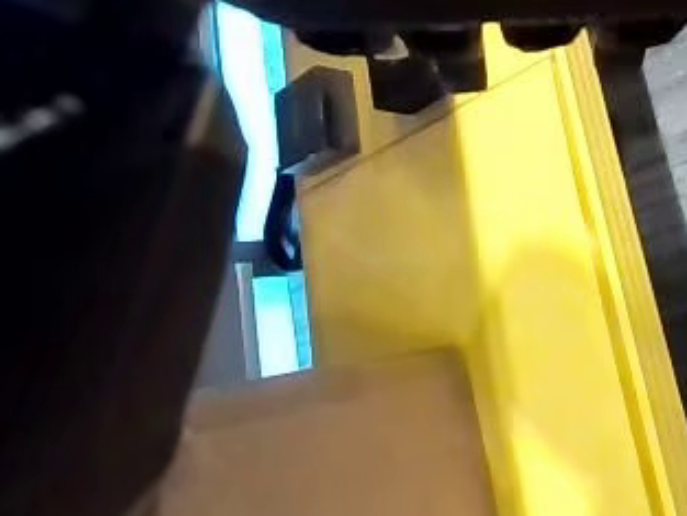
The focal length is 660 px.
How far into the scene is point (277, 490), counting from the camera? Answer in centimetres. 55.9 centimetres
Quick one: depth of point (440, 301)? Answer in centimetres. 69.8 centimetres
What's the 3D distance point (440, 301) to point (527, 431)? Answer in centimetres. 15.8 centimetres
What is the direct line distance between point (510, 297) and point (141, 220)? Answer in centimetres. 57.7 centimetres
Give the depth of point (141, 220) relative to the camera. Answer in centimetres. 7.0 centimetres
what is distance of point (510, 297) to the camera
Answer in centimetres. 61.7 centimetres
Estimate the camera's range to point (552, 80). Answer in centimetres. 57.1 centimetres
